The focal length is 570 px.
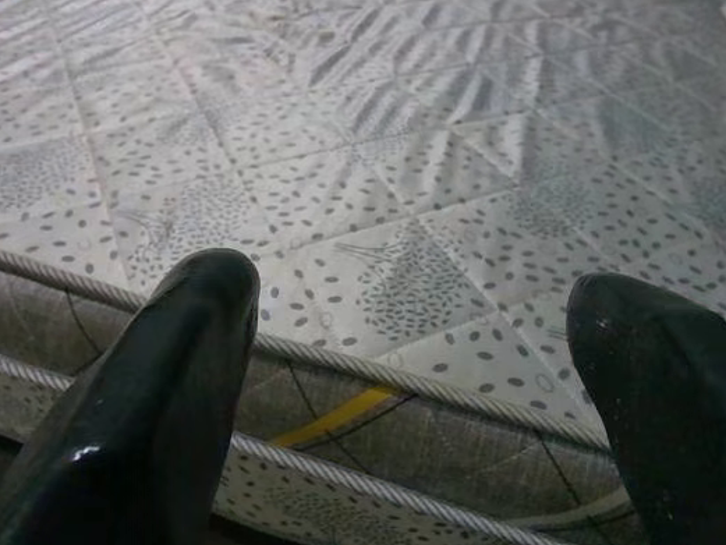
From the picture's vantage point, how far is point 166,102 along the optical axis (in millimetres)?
499

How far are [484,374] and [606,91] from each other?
1.268ft

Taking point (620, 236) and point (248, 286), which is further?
point (620, 236)

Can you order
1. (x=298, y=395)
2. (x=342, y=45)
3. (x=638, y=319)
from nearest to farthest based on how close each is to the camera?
1. (x=638, y=319)
2. (x=298, y=395)
3. (x=342, y=45)

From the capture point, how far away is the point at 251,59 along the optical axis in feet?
1.861

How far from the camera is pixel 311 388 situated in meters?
0.310

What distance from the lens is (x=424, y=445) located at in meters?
0.301

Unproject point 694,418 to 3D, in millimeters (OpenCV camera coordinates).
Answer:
(39, 17, 66)

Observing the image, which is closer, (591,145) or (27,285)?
(27,285)

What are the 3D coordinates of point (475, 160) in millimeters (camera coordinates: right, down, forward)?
(91, -90, 451)

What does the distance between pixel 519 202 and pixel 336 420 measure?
0.699 ft

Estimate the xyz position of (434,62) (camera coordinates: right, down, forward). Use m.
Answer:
(0.074, -0.219, 0.579)

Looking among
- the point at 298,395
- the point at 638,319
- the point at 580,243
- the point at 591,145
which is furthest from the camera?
the point at 591,145

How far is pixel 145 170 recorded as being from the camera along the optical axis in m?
0.427

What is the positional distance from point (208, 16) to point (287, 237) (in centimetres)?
40.1

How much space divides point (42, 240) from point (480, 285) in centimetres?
28.3

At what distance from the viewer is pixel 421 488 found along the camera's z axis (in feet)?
1.034

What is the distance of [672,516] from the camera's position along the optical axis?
0.236 ft

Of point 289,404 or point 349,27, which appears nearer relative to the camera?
point 289,404

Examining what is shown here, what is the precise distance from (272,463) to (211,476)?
27.3cm

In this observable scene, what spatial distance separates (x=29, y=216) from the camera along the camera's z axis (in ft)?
1.266

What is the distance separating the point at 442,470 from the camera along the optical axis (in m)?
0.304

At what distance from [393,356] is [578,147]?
0.279 m
